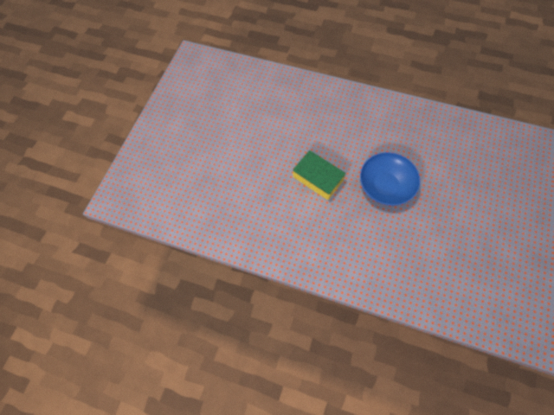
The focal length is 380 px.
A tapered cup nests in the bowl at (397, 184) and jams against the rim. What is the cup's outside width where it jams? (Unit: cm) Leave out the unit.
13
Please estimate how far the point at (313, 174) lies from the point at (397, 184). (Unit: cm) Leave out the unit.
20
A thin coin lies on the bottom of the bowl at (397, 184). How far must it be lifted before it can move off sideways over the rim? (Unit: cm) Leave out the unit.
3
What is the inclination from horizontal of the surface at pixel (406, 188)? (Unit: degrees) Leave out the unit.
30
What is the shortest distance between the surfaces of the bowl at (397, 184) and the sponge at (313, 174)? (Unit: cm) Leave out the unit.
3
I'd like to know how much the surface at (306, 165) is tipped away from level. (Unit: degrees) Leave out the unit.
0
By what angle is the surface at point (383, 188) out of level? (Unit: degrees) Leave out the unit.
1
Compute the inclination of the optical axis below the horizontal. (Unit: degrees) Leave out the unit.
67
